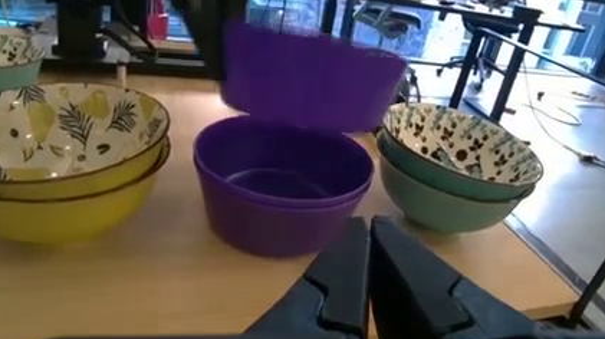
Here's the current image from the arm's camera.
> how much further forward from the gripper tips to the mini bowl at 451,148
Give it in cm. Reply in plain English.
The fingertips would draw even with the mini bowl at 451,148 after a forward move of 27.0 cm.
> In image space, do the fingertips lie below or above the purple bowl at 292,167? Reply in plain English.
In the picture, the fingertips are below the purple bowl at 292,167.
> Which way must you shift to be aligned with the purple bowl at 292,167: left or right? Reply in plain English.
To grasp the purple bowl at 292,167, the jaws have to slide left.
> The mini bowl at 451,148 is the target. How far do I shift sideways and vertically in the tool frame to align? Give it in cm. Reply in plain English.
Aligning the claw with the mini bowl at 451,148 in the gripper's own frame takes 9.2 cm right and 7.5 cm down.
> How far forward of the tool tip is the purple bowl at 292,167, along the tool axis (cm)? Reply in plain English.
For the fingertips to be even with the purple bowl at 292,167, the arm must advance 23.7 cm.
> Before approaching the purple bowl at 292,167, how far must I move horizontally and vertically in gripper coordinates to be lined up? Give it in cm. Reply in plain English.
To line the gripper up with the purple bowl at 292,167 in its own frame, it should move 3.8 cm left and 7.8 cm down.
